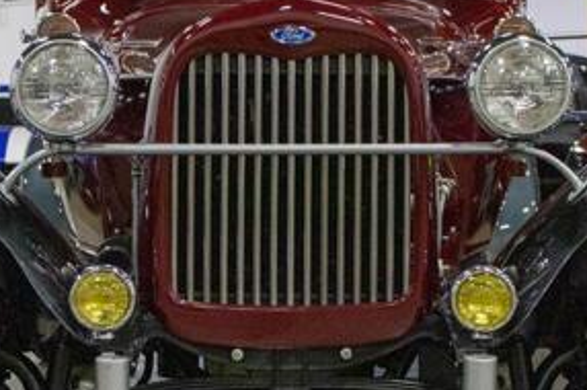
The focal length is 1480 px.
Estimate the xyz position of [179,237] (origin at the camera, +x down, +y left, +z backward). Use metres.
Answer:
(0.09, 0.25, -3.30)

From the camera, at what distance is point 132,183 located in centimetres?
353

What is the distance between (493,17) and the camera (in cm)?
410

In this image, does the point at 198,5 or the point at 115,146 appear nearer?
the point at 115,146

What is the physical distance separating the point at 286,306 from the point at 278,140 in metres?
0.37

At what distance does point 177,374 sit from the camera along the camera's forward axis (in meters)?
3.88

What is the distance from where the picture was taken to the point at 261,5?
132 inches

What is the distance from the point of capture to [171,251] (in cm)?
329

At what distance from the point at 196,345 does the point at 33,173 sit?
39.7 inches

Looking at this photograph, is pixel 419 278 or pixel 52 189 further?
pixel 52 189

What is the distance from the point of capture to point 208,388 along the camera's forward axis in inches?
135

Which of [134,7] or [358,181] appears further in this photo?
[134,7]

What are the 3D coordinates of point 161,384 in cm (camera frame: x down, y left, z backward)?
(44, 31, -343)

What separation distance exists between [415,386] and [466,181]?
0.62m

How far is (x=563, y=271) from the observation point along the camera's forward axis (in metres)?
3.51

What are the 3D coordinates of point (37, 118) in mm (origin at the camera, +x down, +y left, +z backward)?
(-172, 571, -3308)

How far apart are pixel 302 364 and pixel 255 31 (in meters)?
0.75

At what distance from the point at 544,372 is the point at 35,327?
4.13ft

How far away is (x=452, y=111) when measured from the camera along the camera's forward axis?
378 cm

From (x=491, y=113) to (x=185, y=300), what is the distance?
0.81 meters

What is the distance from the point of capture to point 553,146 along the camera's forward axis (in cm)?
877
